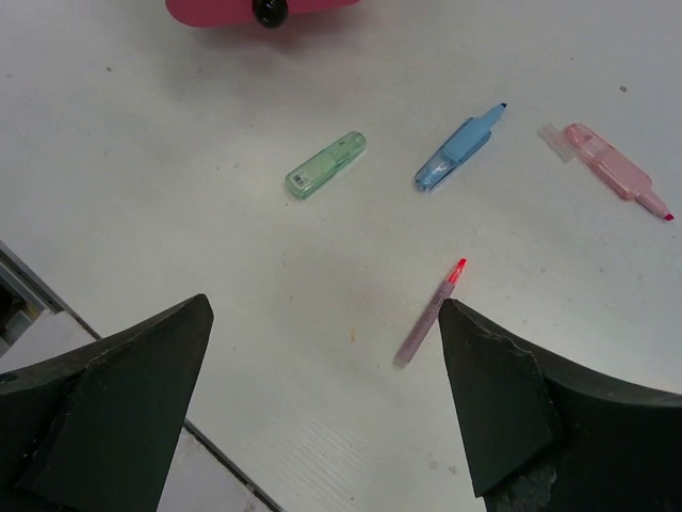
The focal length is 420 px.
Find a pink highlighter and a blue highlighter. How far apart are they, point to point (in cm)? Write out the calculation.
Pink highlighter: pixel (607, 162), depth ≈ 36.2 cm
Blue highlighter: pixel (472, 136), depth ≈ 37.9 cm
Offset in the image plane ≈ 11.8 cm
Depth offset = 37.9 - 36.2 = 1.7 cm
Total distance = sqrt(offset in the image plane^2 + depth offset^2) = sqrt(11.8^2 + 1.7^2) = 11.9 cm
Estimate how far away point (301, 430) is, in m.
0.34
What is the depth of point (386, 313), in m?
0.36
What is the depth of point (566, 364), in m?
0.09
